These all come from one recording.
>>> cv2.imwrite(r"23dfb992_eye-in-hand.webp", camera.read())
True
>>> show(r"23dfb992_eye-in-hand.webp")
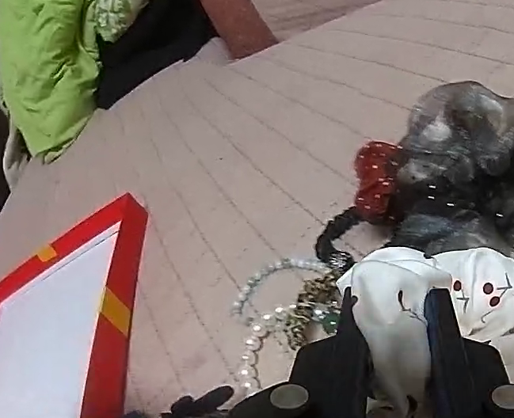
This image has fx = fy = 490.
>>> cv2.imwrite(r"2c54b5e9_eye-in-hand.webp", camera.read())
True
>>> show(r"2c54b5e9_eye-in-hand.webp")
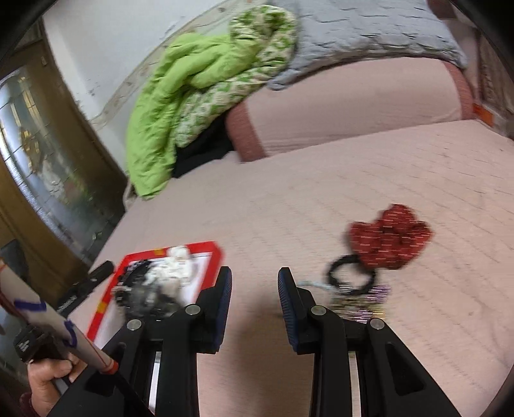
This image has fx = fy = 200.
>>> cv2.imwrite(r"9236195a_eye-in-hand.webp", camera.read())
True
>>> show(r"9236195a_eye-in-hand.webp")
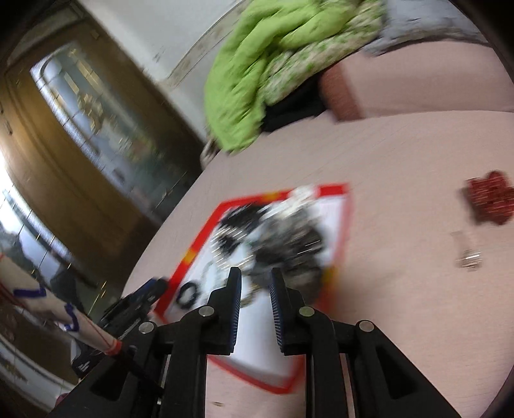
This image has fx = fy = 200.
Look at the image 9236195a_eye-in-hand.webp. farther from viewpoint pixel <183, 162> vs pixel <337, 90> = pixel <183, 162>
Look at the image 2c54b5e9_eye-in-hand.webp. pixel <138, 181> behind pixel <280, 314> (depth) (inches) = 18
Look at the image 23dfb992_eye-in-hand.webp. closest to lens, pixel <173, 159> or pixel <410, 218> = pixel <410, 218>
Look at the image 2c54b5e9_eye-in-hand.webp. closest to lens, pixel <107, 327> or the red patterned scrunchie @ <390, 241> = red patterned scrunchie @ <390, 241>
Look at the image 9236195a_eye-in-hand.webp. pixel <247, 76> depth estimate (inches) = 21
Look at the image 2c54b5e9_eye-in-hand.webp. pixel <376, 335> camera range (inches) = 2
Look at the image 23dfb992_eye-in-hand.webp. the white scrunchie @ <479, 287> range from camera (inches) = 5
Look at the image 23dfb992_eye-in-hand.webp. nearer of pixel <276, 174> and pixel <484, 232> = pixel <484, 232>
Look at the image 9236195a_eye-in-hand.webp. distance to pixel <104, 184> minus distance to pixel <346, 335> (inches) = 28
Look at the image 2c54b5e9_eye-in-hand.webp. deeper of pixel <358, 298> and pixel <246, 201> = pixel <246, 201>
